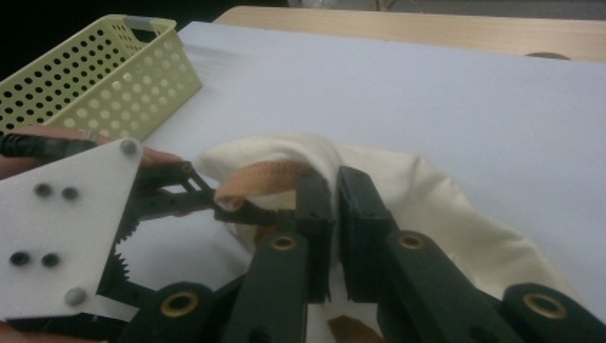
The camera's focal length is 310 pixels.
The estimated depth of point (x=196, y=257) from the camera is 0.249 meters.
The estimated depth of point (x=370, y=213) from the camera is 0.078 meters.
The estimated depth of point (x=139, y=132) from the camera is 0.371 meters.
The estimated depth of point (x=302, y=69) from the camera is 0.373 meters.
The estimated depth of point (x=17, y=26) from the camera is 0.621 meters.
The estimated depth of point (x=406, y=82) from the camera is 0.304 meters.
